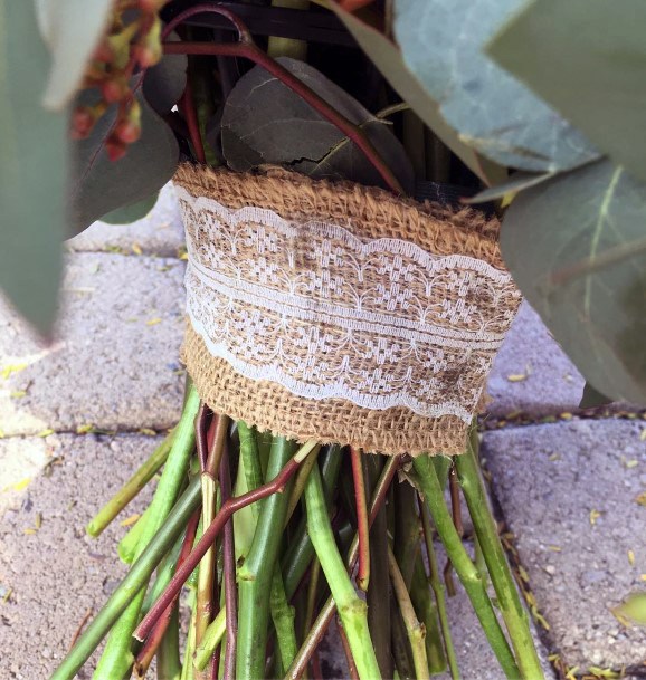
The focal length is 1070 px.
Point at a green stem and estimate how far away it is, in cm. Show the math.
Pixel: (260, 571)
Edge pixels: (245, 678), (283, 437)
Size in pixels = sqrt((283 - 245)^2 + (678 - 437)^2) = 244 px
True size: about 7.4 cm
Distance from the camera = focal length * true size / size in pixels = 1070 * 7.4 / 244 = 32.5 cm
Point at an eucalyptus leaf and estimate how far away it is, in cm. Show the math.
Pixel: (304, 128)
Edge pixels: (226, 104), (411, 166)
Size in pixels = sqrt((411 - 226)^2 + (166 - 104)^2) = 195 px
True size: about 5.0 cm
Distance from the camera = focal length * true size / size in pixels = 1070 * 5.0 / 195 = 27.4 cm
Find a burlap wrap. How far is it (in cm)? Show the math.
Pixel: (339, 308)
Edge pixels: (188, 248), (490, 365)
Size in pixels = sqrt((490 - 188)^2 + (365 - 248)^2) = 324 px
True size: about 9.3 cm
Distance from the camera = focal length * true size / size in pixels = 1070 * 9.3 / 324 = 30.7 cm
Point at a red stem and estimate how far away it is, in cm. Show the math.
Pixel: (295, 87)
Edge pixels: (165, 42), (402, 190)
Size in pixels = sqrt((402 - 165)^2 + (190 - 42)^2) = 279 px
True size: about 6.5 cm
Distance from the camera = focal length * true size / size in pixels = 1070 * 6.5 / 279 = 24.9 cm
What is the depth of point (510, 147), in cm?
19.5
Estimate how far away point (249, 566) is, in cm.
32.5
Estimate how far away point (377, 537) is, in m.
0.348
